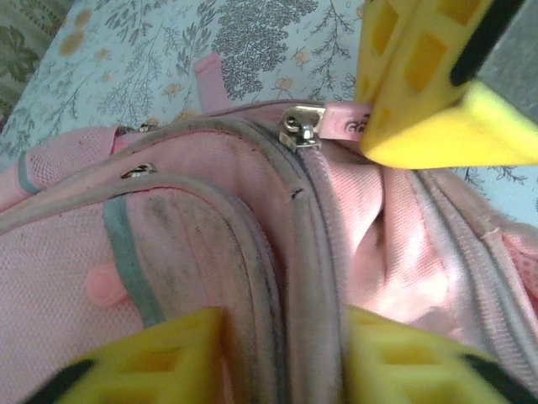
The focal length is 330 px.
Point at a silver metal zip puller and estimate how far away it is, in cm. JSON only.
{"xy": [301, 119], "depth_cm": 8.3}
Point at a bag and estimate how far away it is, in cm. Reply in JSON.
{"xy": [133, 229], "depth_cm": 10.6}
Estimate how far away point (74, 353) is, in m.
0.11
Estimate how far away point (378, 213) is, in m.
0.12
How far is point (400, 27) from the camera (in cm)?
7.0
